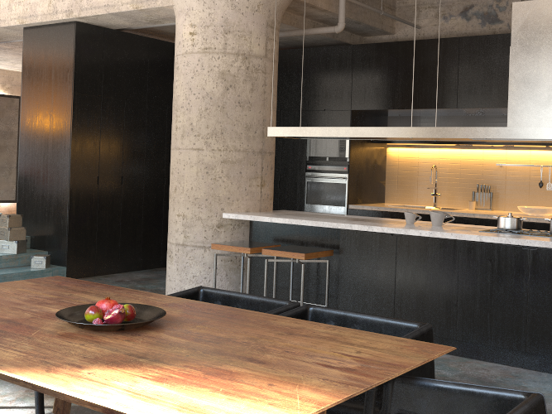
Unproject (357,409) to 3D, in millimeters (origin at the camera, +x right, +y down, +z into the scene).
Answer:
(346, 848, 3127)

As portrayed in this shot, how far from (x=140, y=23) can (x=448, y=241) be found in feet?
15.6

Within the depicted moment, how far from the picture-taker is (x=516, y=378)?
16.8 feet

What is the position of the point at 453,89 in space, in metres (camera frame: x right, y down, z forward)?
(2.10, -1.39, 8.53)

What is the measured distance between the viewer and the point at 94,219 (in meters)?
8.99

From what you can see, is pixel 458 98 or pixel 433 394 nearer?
pixel 433 394

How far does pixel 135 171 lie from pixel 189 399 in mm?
7545

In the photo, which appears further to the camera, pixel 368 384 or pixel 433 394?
pixel 433 394

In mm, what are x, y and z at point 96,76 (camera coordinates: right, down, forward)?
(-2154, -1569, 8841)

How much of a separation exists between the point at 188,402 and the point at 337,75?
7792 millimetres

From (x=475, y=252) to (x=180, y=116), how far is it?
10.8 ft

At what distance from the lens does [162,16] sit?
26.5 ft

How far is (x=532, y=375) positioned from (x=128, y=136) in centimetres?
589

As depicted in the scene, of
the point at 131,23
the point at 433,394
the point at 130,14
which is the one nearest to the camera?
the point at 433,394

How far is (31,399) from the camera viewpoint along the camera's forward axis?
4458mm

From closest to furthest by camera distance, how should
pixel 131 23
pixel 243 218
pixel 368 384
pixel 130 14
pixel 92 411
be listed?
pixel 368 384
pixel 92 411
pixel 243 218
pixel 130 14
pixel 131 23

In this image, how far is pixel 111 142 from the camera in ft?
29.8

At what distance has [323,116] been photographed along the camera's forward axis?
963 cm

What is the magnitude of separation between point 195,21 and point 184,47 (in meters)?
0.29

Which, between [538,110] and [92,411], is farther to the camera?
[538,110]

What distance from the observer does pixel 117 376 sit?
2.34m

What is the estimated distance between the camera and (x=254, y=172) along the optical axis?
731cm

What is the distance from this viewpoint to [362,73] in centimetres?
926
